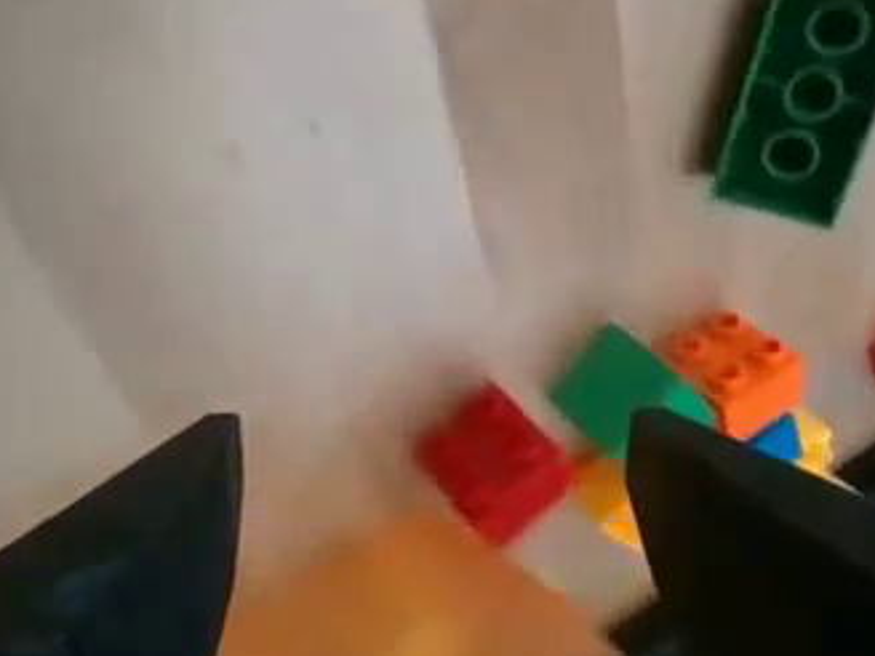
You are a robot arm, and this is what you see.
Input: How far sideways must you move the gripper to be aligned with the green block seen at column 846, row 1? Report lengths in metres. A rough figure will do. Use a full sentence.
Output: Lining my fingers up with the green block seen at column 846, row 1 takes a sideways move of 0.11m right.
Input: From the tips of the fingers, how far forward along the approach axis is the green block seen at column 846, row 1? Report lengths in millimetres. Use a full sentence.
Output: The gripper's remaining advance to be level with the green block seen at column 846, row 1 is 121mm.
